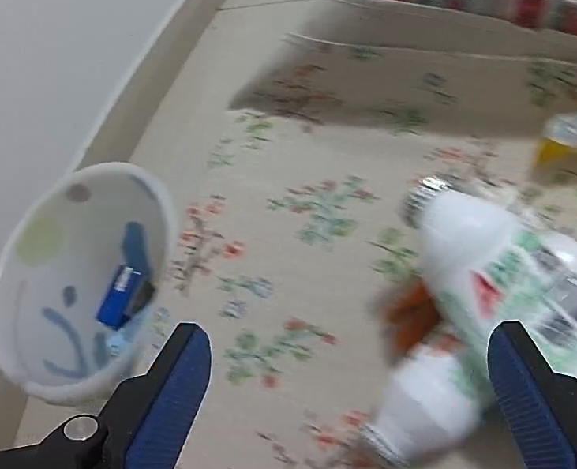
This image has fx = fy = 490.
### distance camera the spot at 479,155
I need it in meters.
About 0.243 meters.

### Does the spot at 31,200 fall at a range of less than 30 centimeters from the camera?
no

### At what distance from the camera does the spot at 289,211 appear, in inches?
10.5 inches, roughly.

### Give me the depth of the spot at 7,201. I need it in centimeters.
I'd estimate 65.2 centimeters.

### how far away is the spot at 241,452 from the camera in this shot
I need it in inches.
8.4 inches or so.

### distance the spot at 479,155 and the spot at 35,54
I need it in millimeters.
Somewhere around 690 millimeters.

